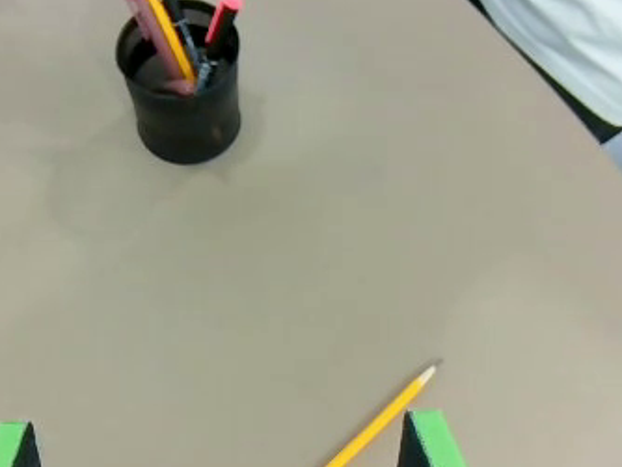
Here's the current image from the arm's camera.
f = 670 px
**Question:** Let me know the depth of pixel x=27, y=371. In cm, please. Leave out the unit.
**Answer:** 44.2

**Question:** I'm trying to figure out if pixel x=392, y=123 or the yellow pencil at x=356, y=445 is closer to the camera. Which?
**Answer:** yellow pencil at x=356, y=445

**Question:** How far from the camera would you say the pen holder at x=175, y=103 is, in cm? Leave out the unit.
**Answer:** 42.5

**Question:** am i right that pixel x=297, y=451 is further from camera than pixel x=53, y=40
(Y/N)
**Answer:** N

**Question:** How far does the camera sit from pixel x=120, y=373, in cm? Leave out the unit.
**Answer:** 44.9

**Question:** Along the viewing direction, how far away is pixel x=416, y=332, in cm? Leave out the unit.
**Answer:** 47.9

